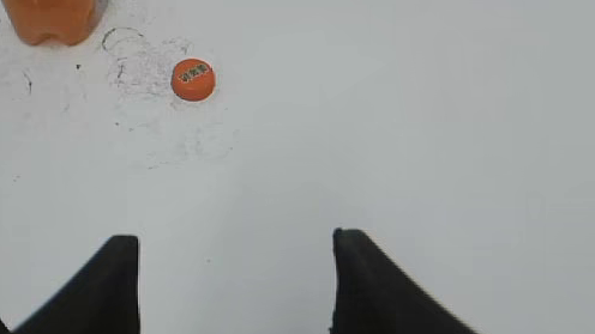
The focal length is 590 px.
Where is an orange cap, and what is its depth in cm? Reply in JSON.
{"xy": [192, 74], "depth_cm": 39.4}
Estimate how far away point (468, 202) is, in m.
0.379
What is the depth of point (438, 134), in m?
0.405
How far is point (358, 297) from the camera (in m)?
0.098
